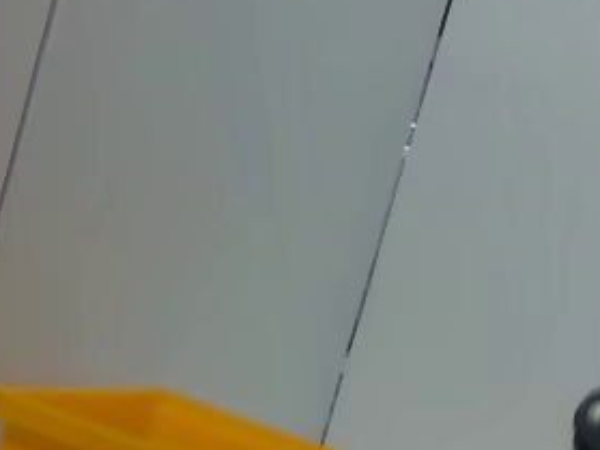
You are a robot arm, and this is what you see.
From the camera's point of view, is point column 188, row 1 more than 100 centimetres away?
No.

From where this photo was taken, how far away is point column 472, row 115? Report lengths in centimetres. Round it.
93 centimetres.

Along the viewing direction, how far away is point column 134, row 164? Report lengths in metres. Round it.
0.66 metres.

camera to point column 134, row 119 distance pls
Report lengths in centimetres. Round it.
65 centimetres.

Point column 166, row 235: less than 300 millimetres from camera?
No.

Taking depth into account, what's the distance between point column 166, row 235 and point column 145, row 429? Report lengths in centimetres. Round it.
12 centimetres.

